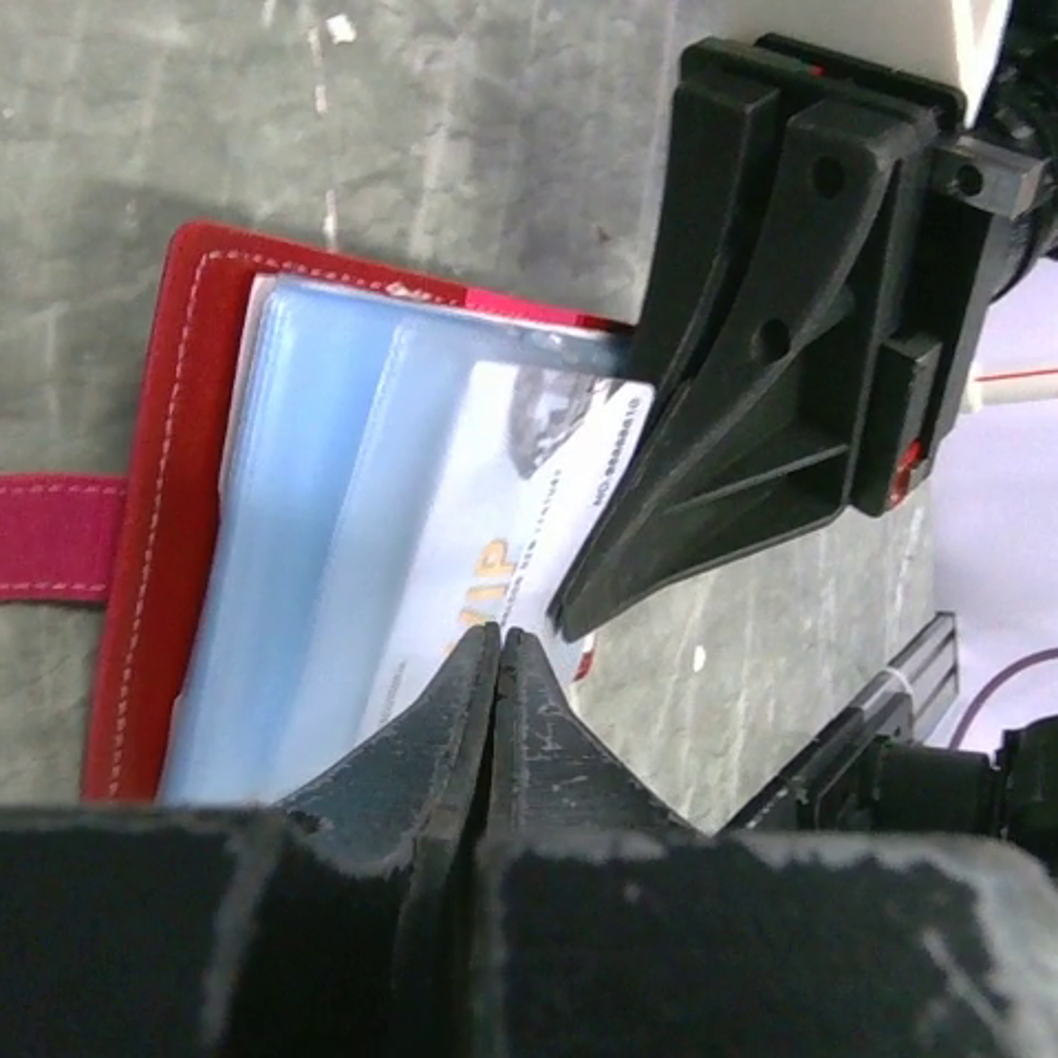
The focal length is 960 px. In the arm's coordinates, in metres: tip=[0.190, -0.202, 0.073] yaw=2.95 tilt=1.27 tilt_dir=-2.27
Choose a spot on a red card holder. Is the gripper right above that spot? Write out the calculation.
Red card holder: at (42, 538)
Where the gripper would land: (315, 641)
Offset right in the image: about -0.039 m
Offset up in the image: about 0.016 m
Image right, in the arm's axes = (cos(yaw), sin(yaw)) = (cos(2.95), sin(2.95)) = (-0.982, 0.190)
Image up, in the arm's axes = (-sin(yaw), cos(yaw)) = (-0.190, -0.982)
Move = offset right * image right + offset up * image up = -0.039 * (-0.982, 0.190) + 0.016 * (-0.190, -0.982) = (0.035, -0.023) m
Target = tip + move = (0.190, -0.202) + (0.035, -0.023) = (0.225, -0.225) m
Distance to move = sqrt(0.035^2 + (-0.023)^2) = 0.042 m
Lined up (within 0.02 m)? 0.042 >= 0.02, so no
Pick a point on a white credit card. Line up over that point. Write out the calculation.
White credit card: at (549, 424)
Where the gripper would land: (315, 641)
Offset right in the image: about 0.032 m
Offset up in the image: about 0.043 m
Image right, in the arm's axes = (cos(yaw), sin(yaw)) = (cos(2.95), sin(2.95)) = (-0.982, 0.190)
Image up, in the arm's axes = (-sin(yaw), cos(yaw)) = (-0.190, -0.982)
Move = offset right * image right + offset up * image up = 0.032 * (-0.982, 0.190) + 0.043 * (-0.190, -0.982) = (-0.040, -0.036) m
Target = tip + move = (0.190, -0.202) + (-0.040, -0.036) = (0.150, -0.238) m
Distance to move = sqrt((-0.040)^2 + (-0.036)^2) = 0.054 m
Lined up before moving (within 0.02 m)? 0.054 >= 0.02, so no
